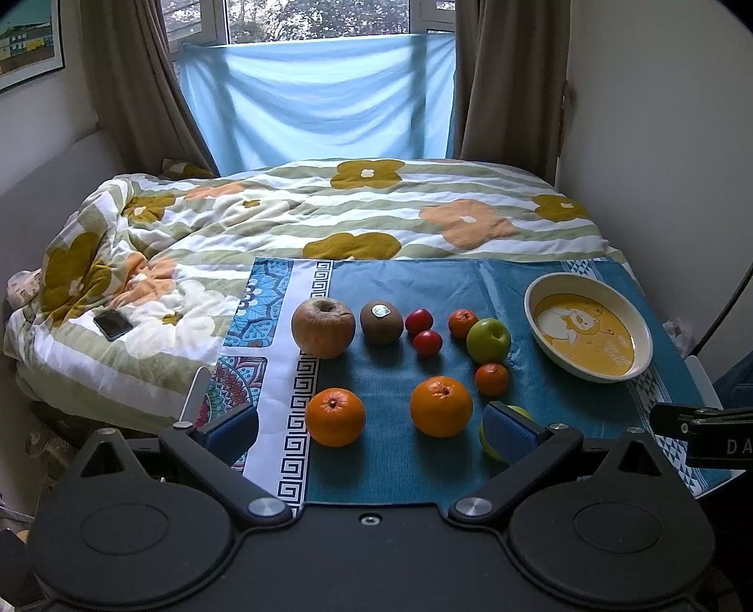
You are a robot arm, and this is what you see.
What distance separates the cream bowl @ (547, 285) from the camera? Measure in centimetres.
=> 46.2 centimetres
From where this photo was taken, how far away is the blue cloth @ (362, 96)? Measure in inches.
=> 54.5 inches
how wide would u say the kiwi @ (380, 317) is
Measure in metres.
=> 0.048 metres
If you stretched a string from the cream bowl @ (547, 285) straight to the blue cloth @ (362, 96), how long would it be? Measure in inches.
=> 55.0 inches
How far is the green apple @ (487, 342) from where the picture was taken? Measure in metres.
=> 0.366 metres
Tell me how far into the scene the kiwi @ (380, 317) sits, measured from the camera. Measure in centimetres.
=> 40.4 centimetres
